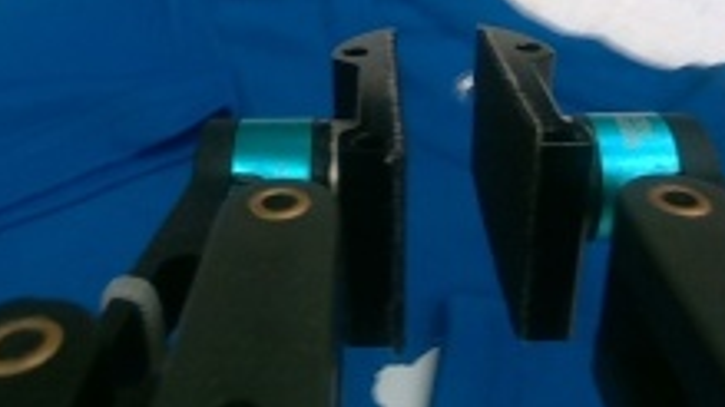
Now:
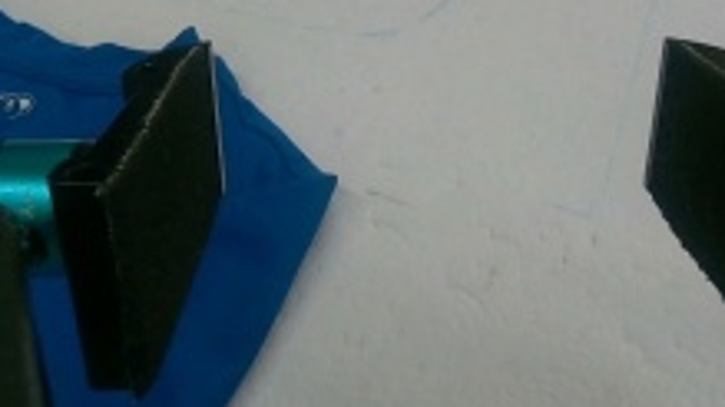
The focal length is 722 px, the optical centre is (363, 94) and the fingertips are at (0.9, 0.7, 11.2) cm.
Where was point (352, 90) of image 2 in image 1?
out of view
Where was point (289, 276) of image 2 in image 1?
out of view
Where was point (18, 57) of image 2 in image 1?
[469, 17]
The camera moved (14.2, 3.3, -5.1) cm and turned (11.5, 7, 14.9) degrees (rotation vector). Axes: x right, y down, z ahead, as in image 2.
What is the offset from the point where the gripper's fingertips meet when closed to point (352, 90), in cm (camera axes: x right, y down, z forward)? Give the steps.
Same point in image 1: out of view, so can't triangulate
Depth by eye ≈ 25.0 cm
Right of the camera = (x - centre x) × depth / focal length = (352 - 363) × 25.0 / 722 = -0.4 cm
Down from the camera = (y - centre y) × depth / focal length = (90 - 94) × 25.0 / 722 = -0.1 cm
Offset = (right, down, depth) - fingertips = (-0.4, -0.1, 25.0) - (0.9, 0.7, 11.2) = (-1.3, -0.8, 13.8) cm
Between the fingers? no
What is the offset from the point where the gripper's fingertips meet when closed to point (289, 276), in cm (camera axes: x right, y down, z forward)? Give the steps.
Same point in image 1: out of view, so can't triangulate
Depth by eye ≈ 19.5 cm
Right of the camera = (x - centre x) × depth / focal length = (289 - 363) × 19.5 / 722 = -2.0 cm
Down from the camera = (y - centre y) × depth / focal length = (276 - 94) × 19.5 / 722 = 4.9 cm
Offset = (right, down, depth) - fingertips = (-2.0, 4.9, 19.5) - (0.9, 0.7, 11.2) = (-2.9, 4.2, 8.3) cm
Between the fingers? no
